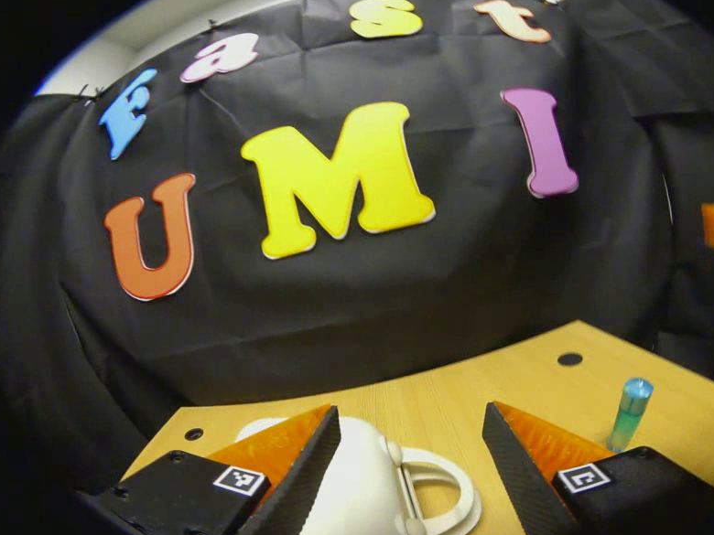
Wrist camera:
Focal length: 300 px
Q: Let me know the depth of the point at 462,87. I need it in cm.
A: 49.7
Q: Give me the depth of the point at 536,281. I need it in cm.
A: 55.8
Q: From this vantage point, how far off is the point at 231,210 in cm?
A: 55.7
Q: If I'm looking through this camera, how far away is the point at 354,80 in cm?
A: 50.5
